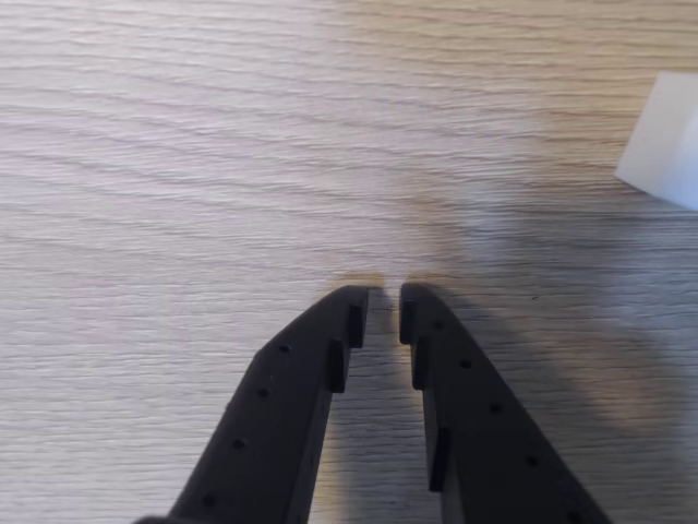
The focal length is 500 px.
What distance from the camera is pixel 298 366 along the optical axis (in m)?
0.089

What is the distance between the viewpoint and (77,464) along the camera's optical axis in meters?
0.142

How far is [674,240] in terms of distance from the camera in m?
0.117

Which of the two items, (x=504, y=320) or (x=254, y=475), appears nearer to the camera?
(x=254, y=475)

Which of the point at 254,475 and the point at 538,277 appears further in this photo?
the point at 538,277

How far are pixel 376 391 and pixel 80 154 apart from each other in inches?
4.00

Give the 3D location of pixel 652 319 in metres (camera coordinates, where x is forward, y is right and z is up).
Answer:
(0.124, 0.095, -0.022)

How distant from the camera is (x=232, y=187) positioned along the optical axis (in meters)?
0.116

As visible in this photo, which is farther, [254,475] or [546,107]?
[546,107]

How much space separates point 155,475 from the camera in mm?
142

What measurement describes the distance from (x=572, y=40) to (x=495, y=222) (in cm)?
5.1

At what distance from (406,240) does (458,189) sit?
1.8 centimetres

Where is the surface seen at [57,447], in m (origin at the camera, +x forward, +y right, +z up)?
(0.140, -0.099, -0.070)

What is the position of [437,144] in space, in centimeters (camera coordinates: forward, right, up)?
(11.3, 2.3, 2.4)

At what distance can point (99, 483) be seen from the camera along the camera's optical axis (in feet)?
0.472

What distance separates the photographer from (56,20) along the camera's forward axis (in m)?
0.099

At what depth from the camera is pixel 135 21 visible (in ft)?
0.330

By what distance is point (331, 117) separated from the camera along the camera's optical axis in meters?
0.112

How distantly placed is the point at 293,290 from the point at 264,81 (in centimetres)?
5.1

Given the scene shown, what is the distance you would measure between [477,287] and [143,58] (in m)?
0.100
